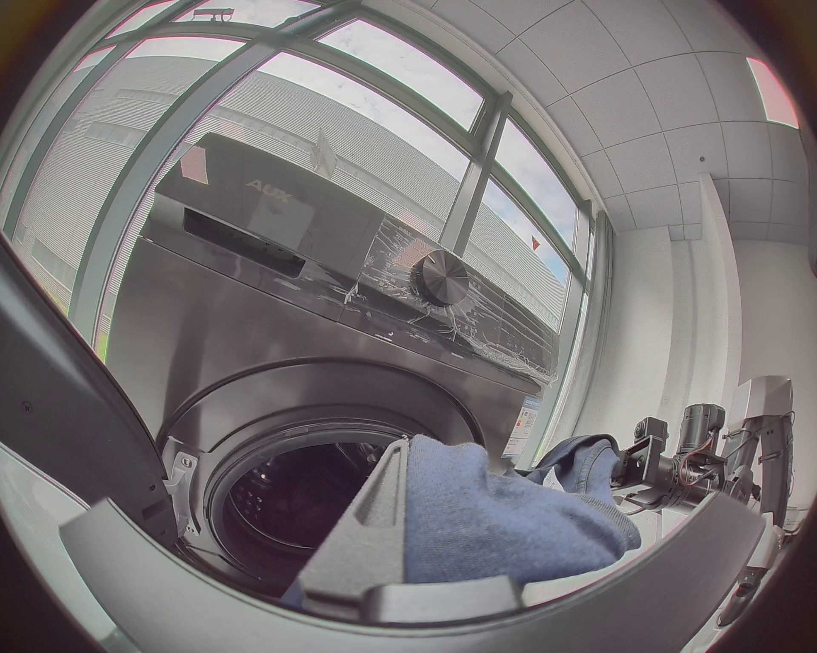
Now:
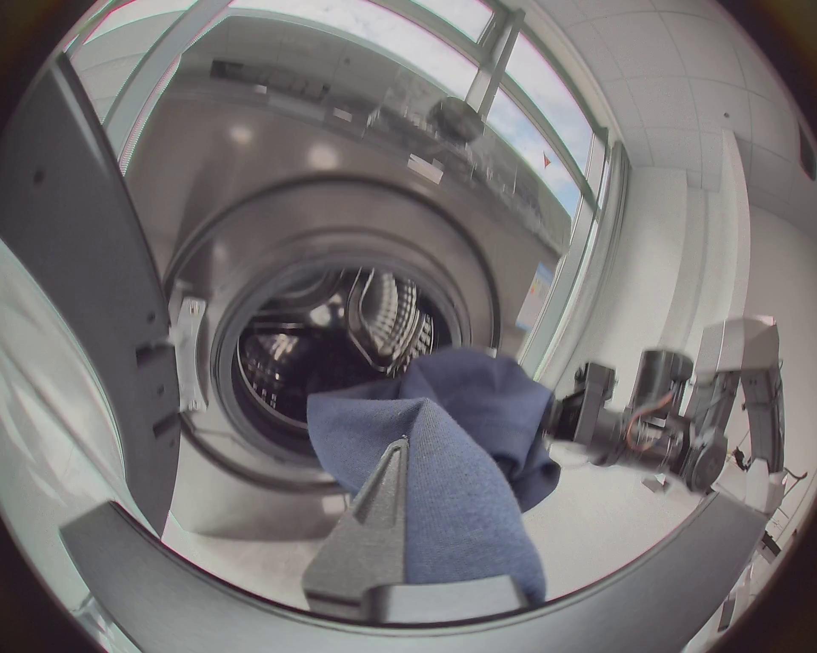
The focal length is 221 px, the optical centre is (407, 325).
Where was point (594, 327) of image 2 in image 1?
[594, 400]
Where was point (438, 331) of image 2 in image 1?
hidden
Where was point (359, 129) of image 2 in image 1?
[337, 307]
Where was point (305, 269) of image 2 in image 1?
[288, 444]
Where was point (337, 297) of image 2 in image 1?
hidden
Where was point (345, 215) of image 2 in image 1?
[326, 393]
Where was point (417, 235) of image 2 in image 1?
[398, 402]
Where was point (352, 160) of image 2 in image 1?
[331, 340]
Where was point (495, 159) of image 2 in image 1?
[479, 312]
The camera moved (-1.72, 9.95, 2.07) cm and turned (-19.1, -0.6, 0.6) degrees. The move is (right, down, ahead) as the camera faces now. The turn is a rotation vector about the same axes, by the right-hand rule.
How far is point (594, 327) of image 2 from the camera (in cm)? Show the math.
Match in image 1: (594, 400)
Lens distortion: too large to triangulate
Depth by eye ≈ 174.1 cm
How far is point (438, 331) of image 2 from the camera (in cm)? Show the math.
Match in image 1: hidden, so can't triangulate
Depth by eye ≈ 31.1 cm
